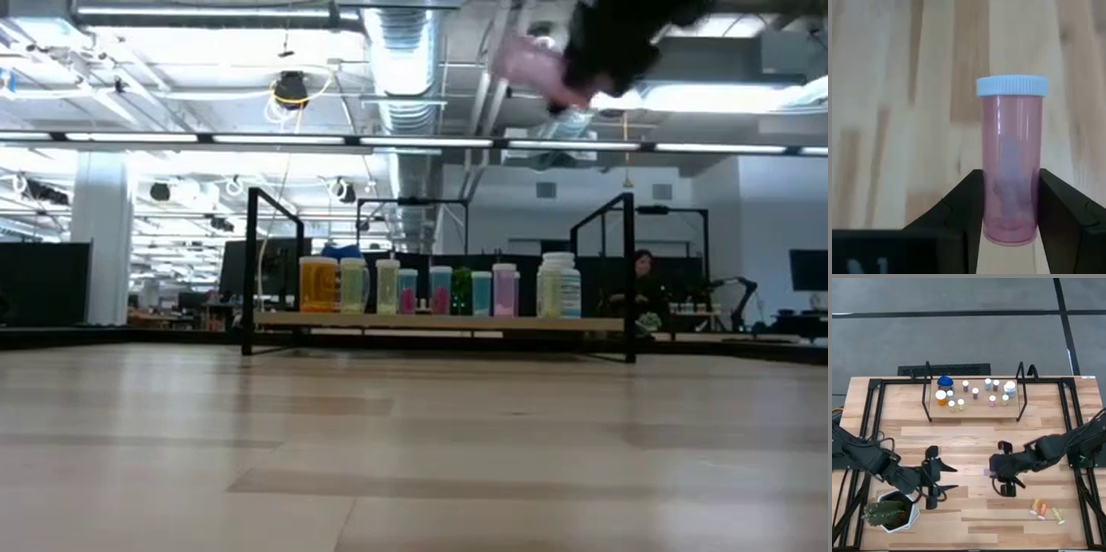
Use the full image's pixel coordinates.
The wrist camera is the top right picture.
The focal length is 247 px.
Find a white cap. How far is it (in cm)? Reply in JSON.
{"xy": [1011, 86], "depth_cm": 8.5}
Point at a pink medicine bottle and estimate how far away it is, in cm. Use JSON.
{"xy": [1011, 159], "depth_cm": 8.9}
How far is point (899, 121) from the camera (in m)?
0.29
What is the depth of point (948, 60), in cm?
31.0
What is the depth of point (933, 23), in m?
0.33
